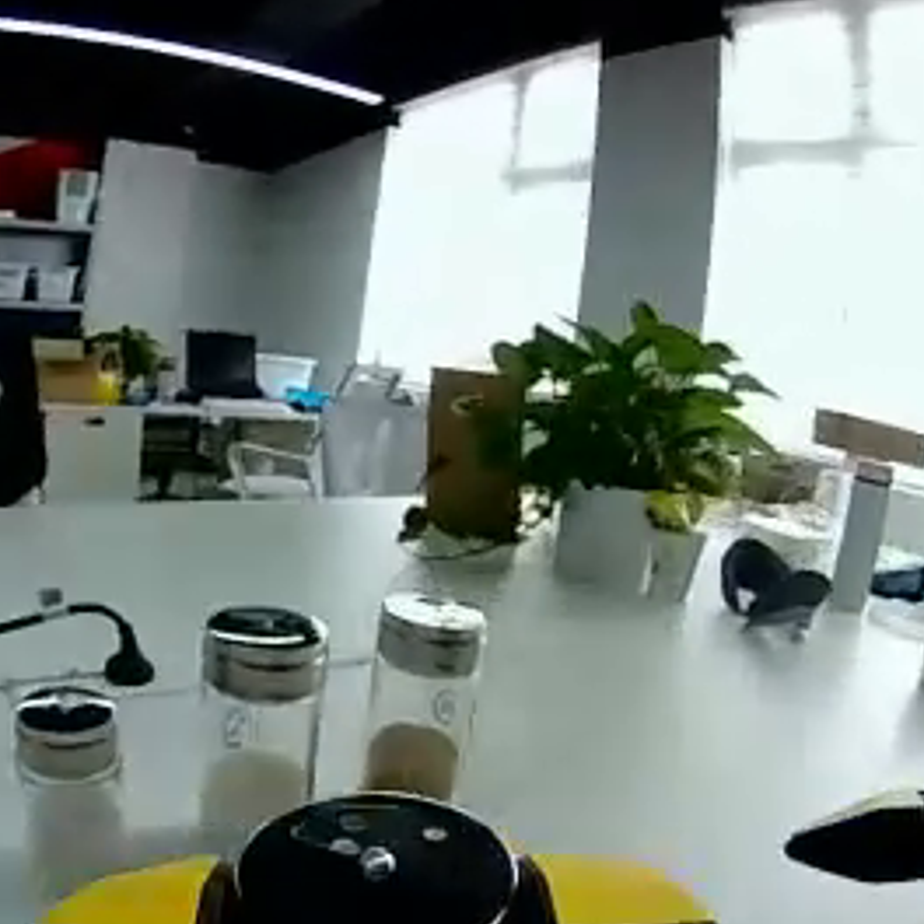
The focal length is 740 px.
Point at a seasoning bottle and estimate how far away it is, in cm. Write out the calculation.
Pixel: (432, 635)
Opposite edges: (372, 688), (473, 702)
Apparent size = sqrt((473 - 372)^2 + (702 - 688)^2) = 102 px
Physical size ≈ 5.0 cm
Depth = focal length * physical size / apparent size = 740 * 5.0 / 102 = 36.3 cm
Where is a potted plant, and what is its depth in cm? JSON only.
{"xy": [624, 432], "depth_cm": 84.4}
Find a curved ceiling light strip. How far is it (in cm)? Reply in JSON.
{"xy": [351, 92], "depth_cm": 352.9}
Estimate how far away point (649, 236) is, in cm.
258.6
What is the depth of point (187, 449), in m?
3.777
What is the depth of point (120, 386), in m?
2.886
